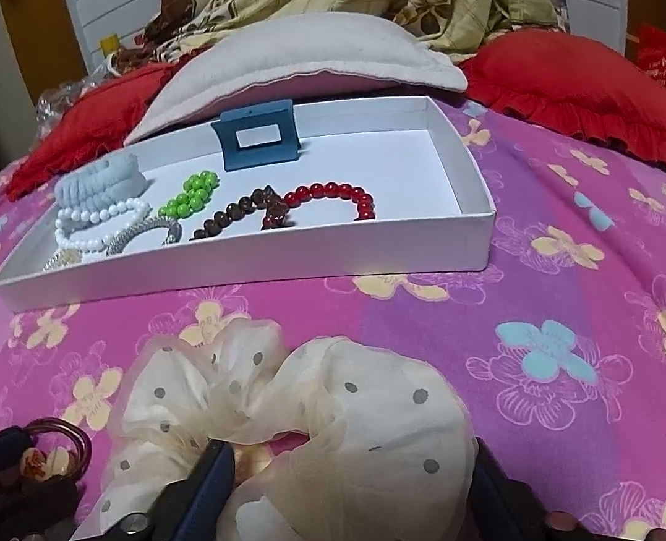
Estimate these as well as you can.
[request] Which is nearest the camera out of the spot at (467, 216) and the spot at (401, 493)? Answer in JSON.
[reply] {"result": "spot at (401, 493)"}
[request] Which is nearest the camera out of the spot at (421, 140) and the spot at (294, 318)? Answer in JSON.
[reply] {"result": "spot at (294, 318)"}
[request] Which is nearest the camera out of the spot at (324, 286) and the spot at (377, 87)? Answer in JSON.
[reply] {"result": "spot at (324, 286)"}
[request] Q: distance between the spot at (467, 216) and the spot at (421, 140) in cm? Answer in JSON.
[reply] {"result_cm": 18.1}
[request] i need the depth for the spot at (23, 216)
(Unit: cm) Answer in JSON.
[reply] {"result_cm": 40.0}
